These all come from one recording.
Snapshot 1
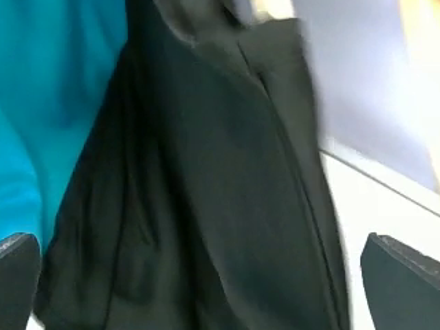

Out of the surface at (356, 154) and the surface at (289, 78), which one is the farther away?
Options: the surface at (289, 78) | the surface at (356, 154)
the surface at (356, 154)
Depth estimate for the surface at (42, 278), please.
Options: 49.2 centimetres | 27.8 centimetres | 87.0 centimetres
49.2 centimetres
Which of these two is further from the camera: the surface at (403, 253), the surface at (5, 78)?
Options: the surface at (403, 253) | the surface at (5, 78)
the surface at (5, 78)
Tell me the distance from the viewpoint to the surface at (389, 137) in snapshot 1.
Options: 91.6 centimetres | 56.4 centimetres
56.4 centimetres
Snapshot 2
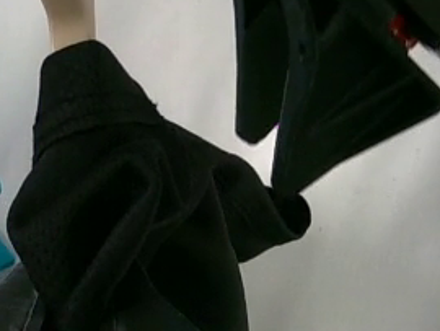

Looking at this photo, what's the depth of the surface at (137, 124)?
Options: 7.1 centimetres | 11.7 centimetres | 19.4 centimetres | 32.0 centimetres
11.7 centimetres
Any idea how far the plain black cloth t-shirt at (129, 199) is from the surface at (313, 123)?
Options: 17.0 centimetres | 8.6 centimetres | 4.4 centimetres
17.0 centimetres
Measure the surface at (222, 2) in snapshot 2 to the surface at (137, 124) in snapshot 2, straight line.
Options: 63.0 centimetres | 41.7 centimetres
41.7 centimetres
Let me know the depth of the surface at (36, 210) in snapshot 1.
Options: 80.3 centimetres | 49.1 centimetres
49.1 centimetres
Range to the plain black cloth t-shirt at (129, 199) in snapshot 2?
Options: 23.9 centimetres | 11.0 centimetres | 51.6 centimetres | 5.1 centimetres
11.0 centimetres
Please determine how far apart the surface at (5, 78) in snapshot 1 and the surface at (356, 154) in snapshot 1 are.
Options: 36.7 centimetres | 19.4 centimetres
36.7 centimetres
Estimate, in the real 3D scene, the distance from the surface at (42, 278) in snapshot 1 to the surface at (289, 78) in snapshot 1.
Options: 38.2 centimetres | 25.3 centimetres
38.2 centimetres
